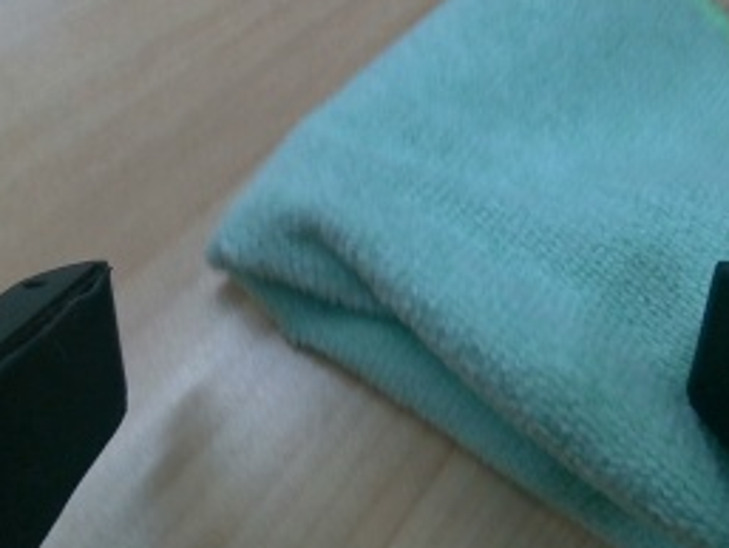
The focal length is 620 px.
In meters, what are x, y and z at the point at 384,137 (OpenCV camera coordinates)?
(0.003, -0.024, 0.108)

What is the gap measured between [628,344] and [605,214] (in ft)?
0.075

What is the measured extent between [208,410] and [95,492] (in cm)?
2.5

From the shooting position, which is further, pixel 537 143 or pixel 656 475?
pixel 537 143

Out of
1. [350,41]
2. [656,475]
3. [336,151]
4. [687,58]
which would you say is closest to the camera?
[656,475]

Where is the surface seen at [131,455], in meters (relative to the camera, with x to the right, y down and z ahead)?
(-0.045, 0.035, 0.117)

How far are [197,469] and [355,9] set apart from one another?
4.85 inches

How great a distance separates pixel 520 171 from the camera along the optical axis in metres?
0.108

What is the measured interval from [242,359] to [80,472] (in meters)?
0.050

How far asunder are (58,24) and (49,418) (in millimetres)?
125

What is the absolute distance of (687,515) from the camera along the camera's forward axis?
0.264 feet

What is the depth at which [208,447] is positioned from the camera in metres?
0.119

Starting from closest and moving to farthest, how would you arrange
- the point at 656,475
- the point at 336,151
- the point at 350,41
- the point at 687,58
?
the point at 656,475 < the point at 336,151 < the point at 687,58 < the point at 350,41

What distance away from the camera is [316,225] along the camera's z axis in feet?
0.320

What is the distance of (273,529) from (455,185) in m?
0.071

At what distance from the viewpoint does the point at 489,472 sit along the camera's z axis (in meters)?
0.120

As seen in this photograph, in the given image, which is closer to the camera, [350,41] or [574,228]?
[574,228]

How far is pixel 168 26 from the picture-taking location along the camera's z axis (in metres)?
0.161

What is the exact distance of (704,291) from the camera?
0.307 ft

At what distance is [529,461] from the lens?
0.116m

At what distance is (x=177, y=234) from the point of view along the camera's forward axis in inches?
5.38

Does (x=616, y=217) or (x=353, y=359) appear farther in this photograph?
(x=353, y=359)

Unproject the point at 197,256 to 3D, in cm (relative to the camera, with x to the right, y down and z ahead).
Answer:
(-3.6, -0.4, 13.5)
